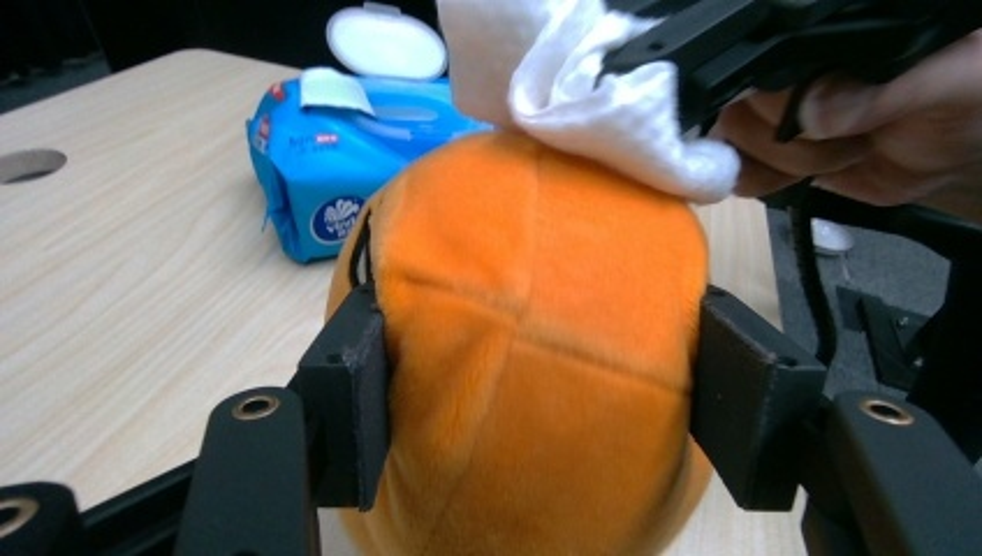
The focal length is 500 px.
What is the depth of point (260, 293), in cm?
28.0
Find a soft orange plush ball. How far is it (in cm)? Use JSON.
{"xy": [533, 348], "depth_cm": 7.9}
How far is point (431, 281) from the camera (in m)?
0.085
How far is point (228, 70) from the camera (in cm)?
49.9
